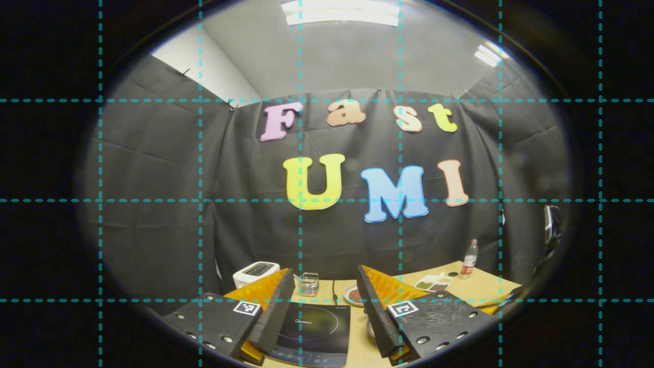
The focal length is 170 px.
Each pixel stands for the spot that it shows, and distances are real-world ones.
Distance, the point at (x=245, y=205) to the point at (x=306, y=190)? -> Approx. 40.8 cm.
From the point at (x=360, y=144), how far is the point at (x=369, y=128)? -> Approx. 13.8 cm.
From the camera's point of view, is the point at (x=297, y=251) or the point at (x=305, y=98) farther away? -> The point at (x=305, y=98).
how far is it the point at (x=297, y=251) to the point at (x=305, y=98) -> Approx. 116.4 cm.
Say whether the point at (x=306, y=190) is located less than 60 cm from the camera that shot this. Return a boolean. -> False
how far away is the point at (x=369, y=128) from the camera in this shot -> Approx. 90.7 cm.
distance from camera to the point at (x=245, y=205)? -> Approx. 90.9 cm.
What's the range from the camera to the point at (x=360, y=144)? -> Approx. 89.5 cm.
